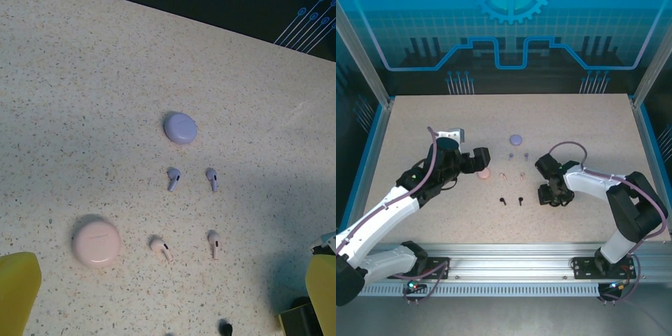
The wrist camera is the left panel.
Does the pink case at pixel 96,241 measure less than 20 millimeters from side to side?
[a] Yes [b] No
b
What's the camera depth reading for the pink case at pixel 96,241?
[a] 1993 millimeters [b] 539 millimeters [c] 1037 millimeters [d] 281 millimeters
d
